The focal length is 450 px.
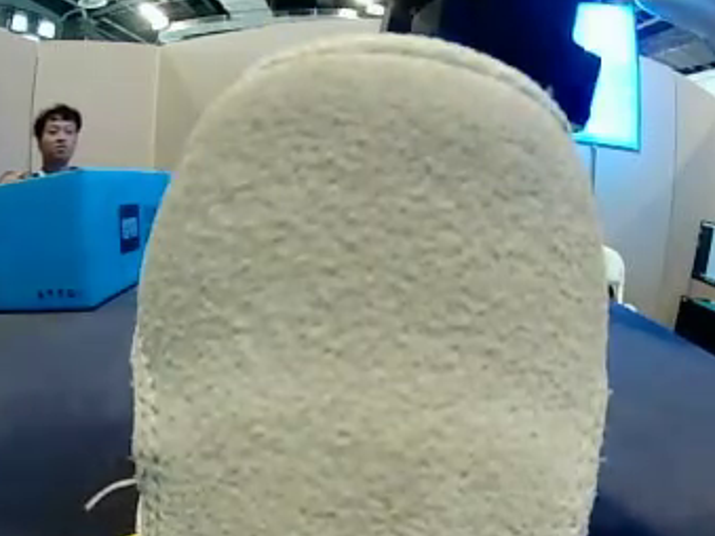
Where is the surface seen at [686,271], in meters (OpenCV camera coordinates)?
(1.951, -0.097, 2.144)

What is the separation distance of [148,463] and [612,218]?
2506 millimetres

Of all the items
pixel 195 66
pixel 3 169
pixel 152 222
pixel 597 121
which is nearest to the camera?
pixel 152 222

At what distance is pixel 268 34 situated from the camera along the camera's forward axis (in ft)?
7.596

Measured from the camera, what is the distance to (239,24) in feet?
14.790

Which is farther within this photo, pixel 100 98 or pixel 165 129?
pixel 165 129

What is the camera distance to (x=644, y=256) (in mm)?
2142

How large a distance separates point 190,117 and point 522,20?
2673mm

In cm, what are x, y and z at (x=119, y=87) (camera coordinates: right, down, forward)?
(-139.4, -117.0, 228.2)

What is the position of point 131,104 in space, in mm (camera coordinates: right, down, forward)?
(-1340, -1071, 2371)

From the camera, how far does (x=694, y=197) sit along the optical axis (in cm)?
208.0

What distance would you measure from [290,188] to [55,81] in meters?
2.792

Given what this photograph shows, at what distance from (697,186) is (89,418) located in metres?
2.922

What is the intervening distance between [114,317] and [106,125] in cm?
246.7

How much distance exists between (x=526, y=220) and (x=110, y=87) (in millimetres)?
2875

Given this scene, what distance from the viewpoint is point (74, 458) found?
155mm

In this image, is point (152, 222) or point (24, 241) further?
point (152, 222)

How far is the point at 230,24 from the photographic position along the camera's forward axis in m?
4.491

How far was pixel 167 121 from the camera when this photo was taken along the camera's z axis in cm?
249.2

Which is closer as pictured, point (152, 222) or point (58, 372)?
point (58, 372)

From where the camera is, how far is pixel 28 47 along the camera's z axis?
1.764 m

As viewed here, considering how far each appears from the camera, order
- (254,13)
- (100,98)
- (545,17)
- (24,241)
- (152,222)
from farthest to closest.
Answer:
(254,13) → (100,98) → (152,222) → (24,241) → (545,17)

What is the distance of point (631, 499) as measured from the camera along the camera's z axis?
147mm
